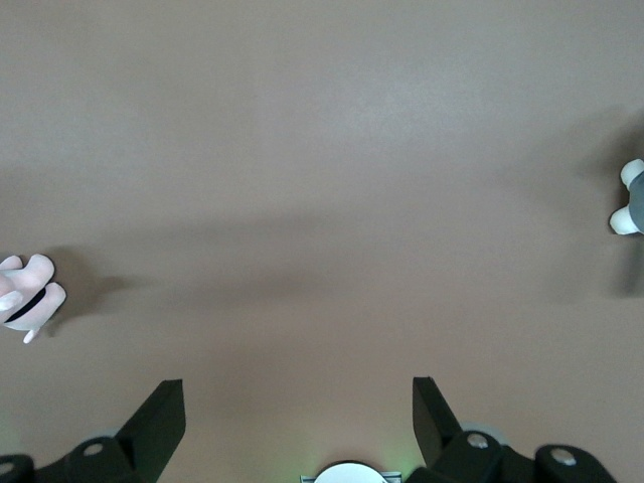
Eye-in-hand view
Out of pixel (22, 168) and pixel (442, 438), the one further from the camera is pixel (22, 168).
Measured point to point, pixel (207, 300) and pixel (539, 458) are 60.4 centimeters apart.
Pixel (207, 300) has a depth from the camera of 64.6 centimeters.
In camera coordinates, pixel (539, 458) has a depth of 9.7 centimeters.
